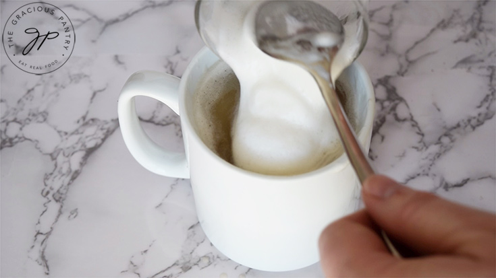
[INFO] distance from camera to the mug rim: 13 inches
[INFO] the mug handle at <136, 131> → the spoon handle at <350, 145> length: 6 inches
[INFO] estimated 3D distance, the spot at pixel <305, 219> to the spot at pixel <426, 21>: 9 inches
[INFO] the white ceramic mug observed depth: 13 inches
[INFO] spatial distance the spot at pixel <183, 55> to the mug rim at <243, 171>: 8 inches
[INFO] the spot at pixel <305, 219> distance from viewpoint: 13 inches
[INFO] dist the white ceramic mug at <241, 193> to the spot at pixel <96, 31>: 9 inches
